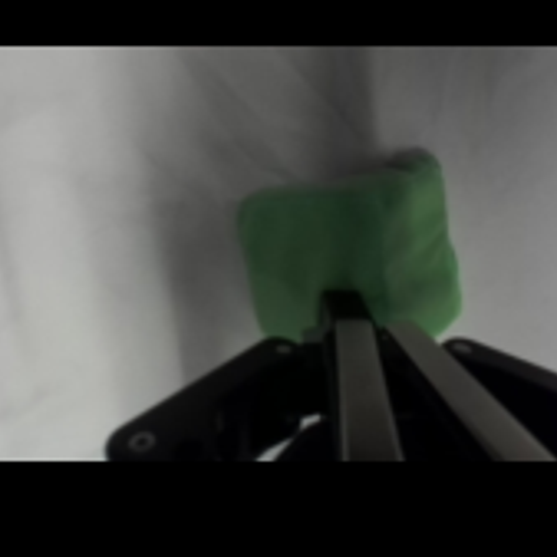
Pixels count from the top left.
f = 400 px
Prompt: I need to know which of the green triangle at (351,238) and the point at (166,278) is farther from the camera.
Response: the point at (166,278)

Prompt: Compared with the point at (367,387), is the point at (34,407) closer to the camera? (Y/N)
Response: N

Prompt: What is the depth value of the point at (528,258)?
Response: 213 millimetres

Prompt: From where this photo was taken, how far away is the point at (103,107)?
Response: 179 millimetres

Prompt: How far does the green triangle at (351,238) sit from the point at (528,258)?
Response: 119 millimetres

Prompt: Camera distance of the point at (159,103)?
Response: 181 millimetres

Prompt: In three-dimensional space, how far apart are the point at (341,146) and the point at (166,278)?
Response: 108 millimetres

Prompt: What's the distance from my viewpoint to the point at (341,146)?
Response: 192 millimetres

